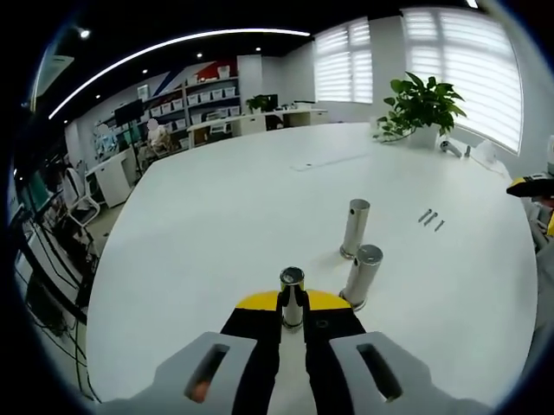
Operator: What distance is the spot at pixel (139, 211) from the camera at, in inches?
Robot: Maybe 11.8 in.
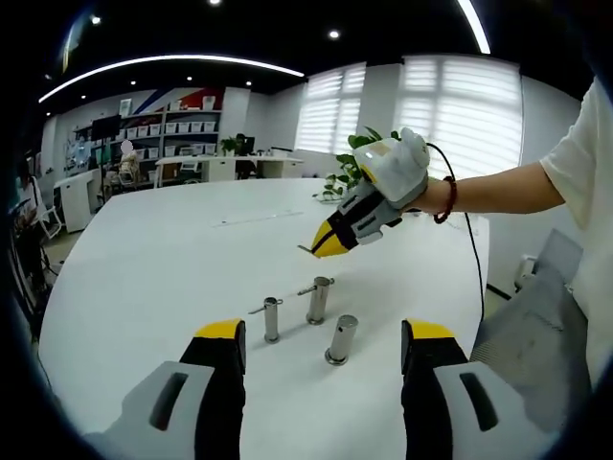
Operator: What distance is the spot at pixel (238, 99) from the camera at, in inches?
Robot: Maybe 164.9 in.
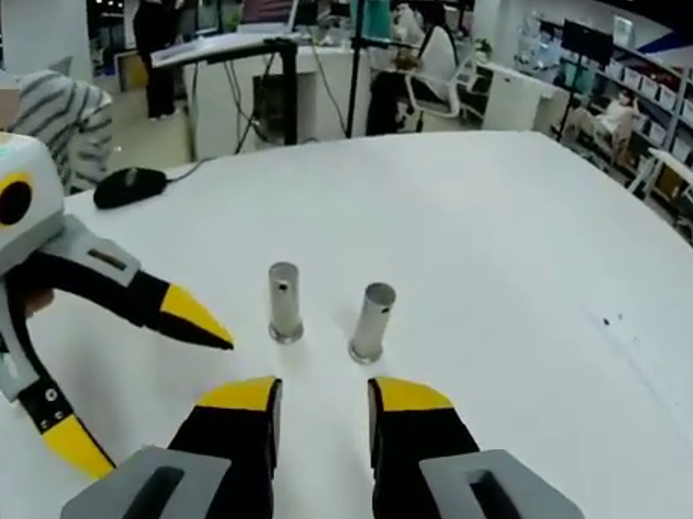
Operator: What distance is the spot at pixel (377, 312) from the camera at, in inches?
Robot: Maybe 7.6 in.
